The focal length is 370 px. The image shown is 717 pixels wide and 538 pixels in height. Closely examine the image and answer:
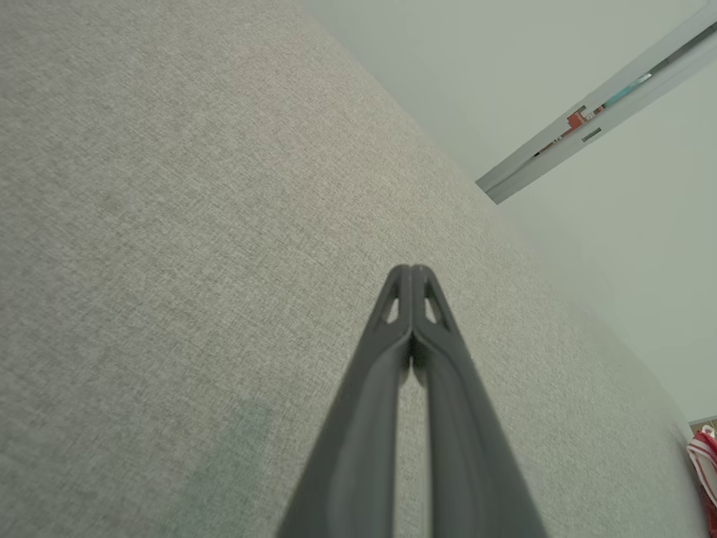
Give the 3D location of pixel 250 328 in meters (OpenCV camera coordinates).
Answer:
(-0.048, 0.027, 0.170)

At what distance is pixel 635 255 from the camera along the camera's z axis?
726 millimetres

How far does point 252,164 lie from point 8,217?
107mm

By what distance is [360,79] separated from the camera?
0.358 meters

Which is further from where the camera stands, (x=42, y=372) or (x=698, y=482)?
(x=698, y=482)

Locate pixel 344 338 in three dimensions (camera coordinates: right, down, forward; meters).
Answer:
(-0.007, 0.036, 0.196)

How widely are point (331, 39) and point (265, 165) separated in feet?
0.774

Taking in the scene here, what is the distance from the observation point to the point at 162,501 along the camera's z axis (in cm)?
13.0

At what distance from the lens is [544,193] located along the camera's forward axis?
0.710 m

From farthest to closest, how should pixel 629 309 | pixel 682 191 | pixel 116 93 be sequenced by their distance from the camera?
pixel 629 309, pixel 682 191, pixel 116 93

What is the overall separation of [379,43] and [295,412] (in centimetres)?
67.0

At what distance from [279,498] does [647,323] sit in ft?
3.324

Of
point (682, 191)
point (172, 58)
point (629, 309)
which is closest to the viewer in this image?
point (172, 58)

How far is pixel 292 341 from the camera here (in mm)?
178

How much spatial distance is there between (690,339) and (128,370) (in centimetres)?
115.0

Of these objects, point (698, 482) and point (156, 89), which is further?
point (698, 482)

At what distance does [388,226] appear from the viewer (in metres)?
0.260

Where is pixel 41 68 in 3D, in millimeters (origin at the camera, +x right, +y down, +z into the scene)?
(-142, -89, 166)

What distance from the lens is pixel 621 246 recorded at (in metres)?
0.724

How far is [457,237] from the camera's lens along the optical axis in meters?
0.313

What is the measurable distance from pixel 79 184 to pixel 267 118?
118mm

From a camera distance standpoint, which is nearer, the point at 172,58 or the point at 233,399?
the point at 233,399

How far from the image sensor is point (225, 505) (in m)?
0.140
